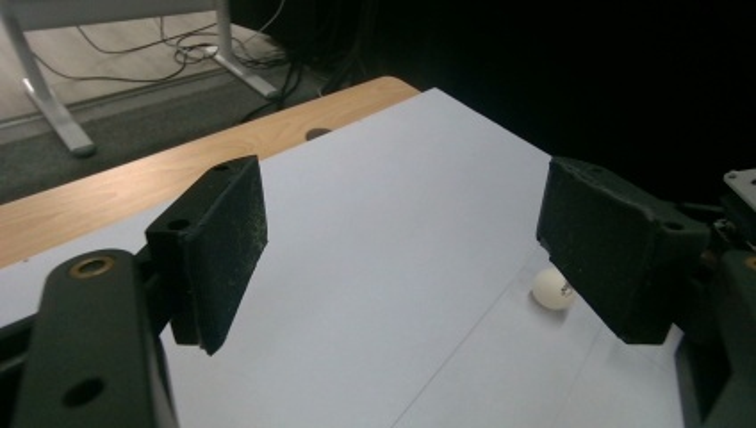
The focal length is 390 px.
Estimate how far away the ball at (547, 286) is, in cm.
34.6
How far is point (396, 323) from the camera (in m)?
0.34
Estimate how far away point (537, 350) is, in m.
0.35
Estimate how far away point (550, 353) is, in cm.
35.2
